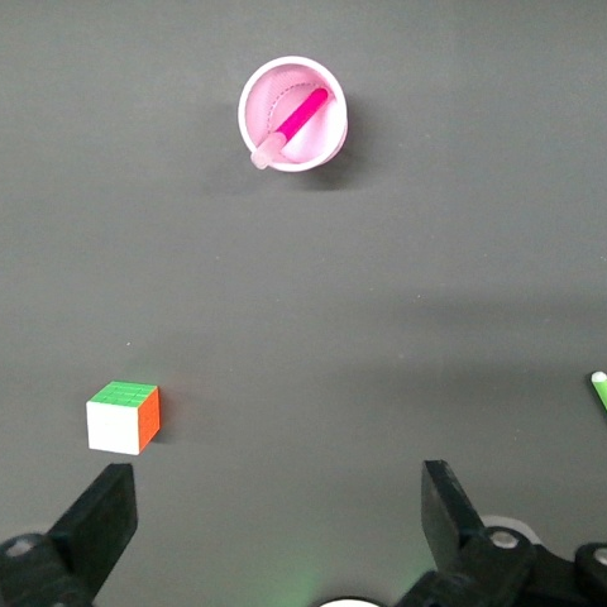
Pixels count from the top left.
Prompt: left or right to line up w/ the pink marker?
A: right
B: left
Response: B

Prompt: What's the approach distance from the fingertips to the pink cup?
A: 28.6 cm
B: 15.8 cm
C: 51.9 cm
D: 94.3 cm
Response: A

Prompt: Vertically, in the gripper's view, how far is the pink cup from the jaws' center line?
A: up: 23.7 cm
B: down: 23.7 cm
Response: A

Prompt: In the wrist camera image, does the gripper need to move up or down to point straight at the pink marker?
A: down
B: up
Response: B

Prompt: From this vantage point, how far off is the pink marker?
A: 25.6 cm
B: 43.5 cm
Response: B

